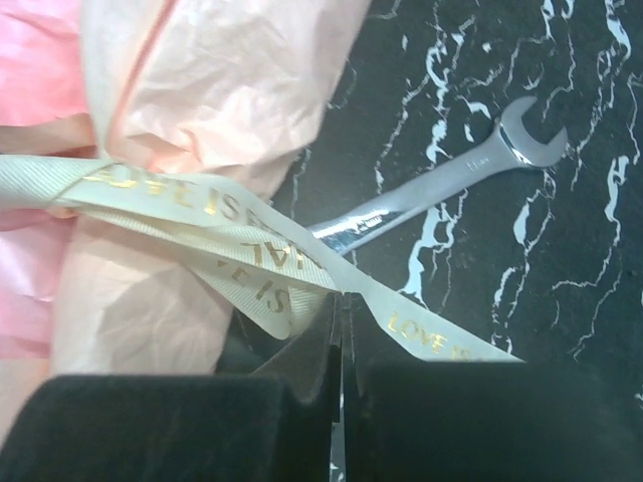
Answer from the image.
### Can you tell me whether the ribbon located at (174, 196) or the spanner located at (445, 181) is closer to the camera?
ribbon

### Which one's nearer, pixel (33, 268) or pixel (560, 163)?
pixel (33, 268)

### Which one is closer up, pixel (357, 130) or pixel (105, 370)?
pixel (105, 370)

### please estimate depth for pixel (296, 203)
Report lengths in inches. Just the number.
9.0

### is pixel (83, 86) behind pixel (227, 354) depth-wise
no

